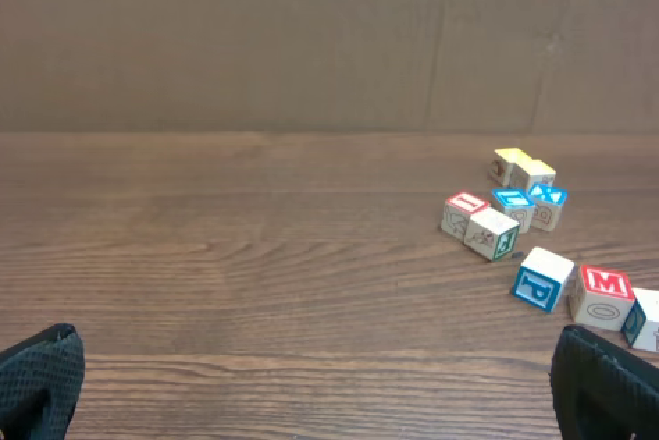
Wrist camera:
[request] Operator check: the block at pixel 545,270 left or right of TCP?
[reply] right
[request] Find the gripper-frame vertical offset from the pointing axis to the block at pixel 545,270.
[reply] down: 12.2 cm
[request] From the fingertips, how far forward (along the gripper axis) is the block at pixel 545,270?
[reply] 19.5 cm
